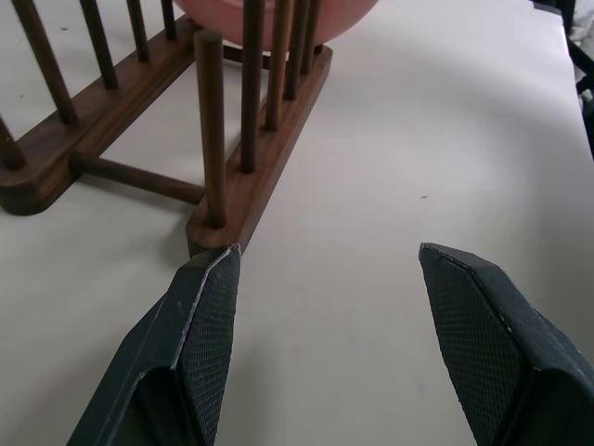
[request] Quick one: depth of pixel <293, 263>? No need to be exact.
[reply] 17 cm
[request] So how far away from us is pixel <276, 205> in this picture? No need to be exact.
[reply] 20 cm
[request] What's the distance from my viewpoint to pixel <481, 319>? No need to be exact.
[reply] 7 cm
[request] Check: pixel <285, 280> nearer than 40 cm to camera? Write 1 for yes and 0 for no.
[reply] 1
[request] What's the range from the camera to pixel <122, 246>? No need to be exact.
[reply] 16 cm
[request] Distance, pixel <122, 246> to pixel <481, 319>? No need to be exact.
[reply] 15 cm
